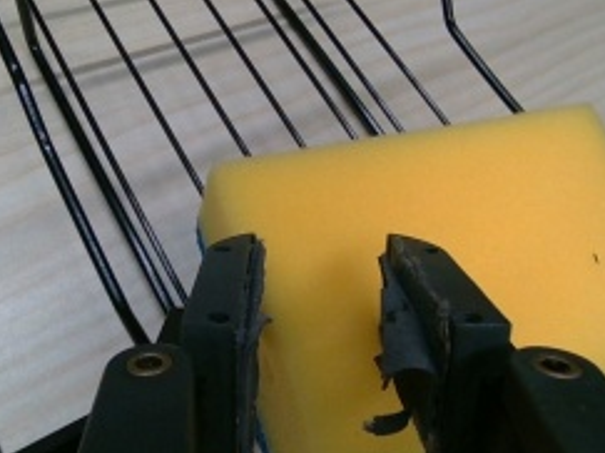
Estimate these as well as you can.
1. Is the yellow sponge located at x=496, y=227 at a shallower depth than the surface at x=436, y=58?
Yes
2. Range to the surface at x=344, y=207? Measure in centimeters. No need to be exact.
Roughly 13 cm from the viewpoint.
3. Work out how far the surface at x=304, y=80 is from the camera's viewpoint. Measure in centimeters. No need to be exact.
Approximately 23 cm.
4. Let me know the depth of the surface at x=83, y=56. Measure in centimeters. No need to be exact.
Roughly 20 cm from the viewpoint.
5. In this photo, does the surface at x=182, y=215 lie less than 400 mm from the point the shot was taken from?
Yes
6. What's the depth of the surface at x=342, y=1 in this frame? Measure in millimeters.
It's roughly 254 mm from the lens.
